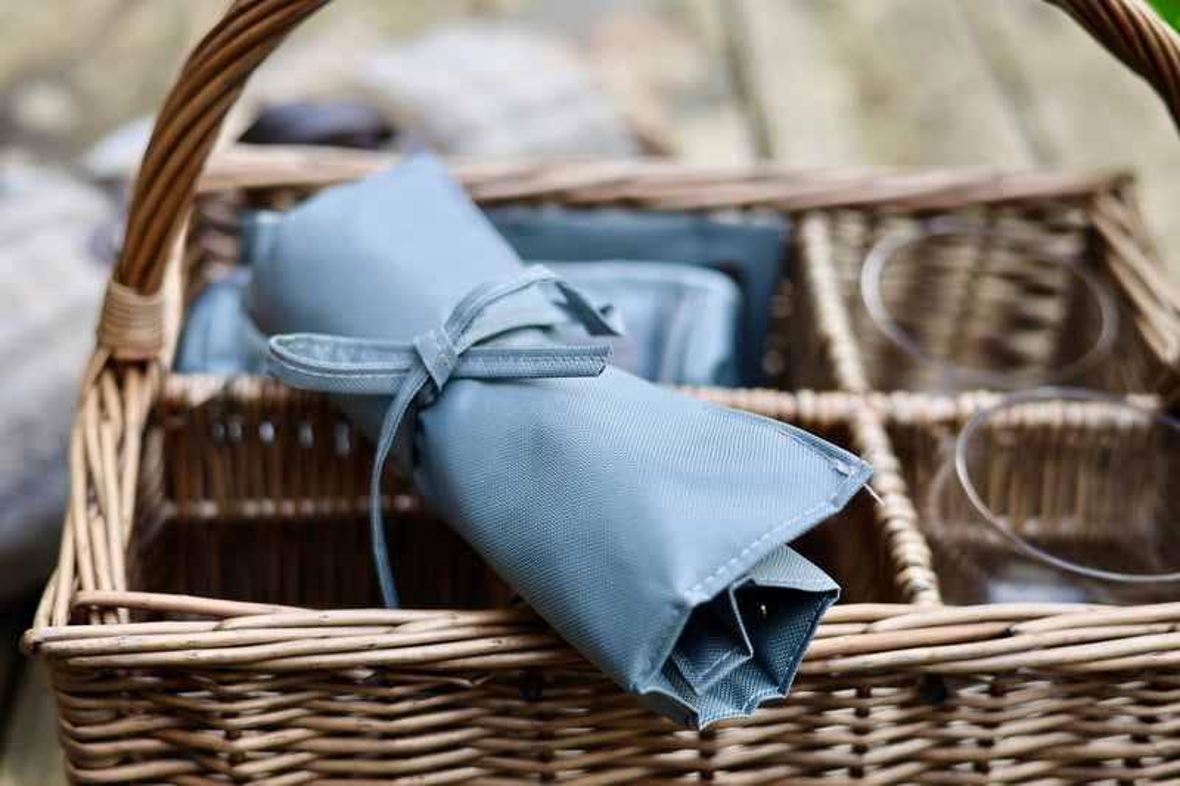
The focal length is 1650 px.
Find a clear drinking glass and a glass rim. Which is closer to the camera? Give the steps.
Clear drinking glass: pixel (981, 308), depth ≈ 57.5 cm
Glass rim: pixel (969, 372), depth ≈ 50.1 cm
Comparison: 50.1 < 57.5
Closer to the camera: glass rim
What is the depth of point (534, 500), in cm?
37.2
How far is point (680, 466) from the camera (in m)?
0.368
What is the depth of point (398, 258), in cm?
42.2
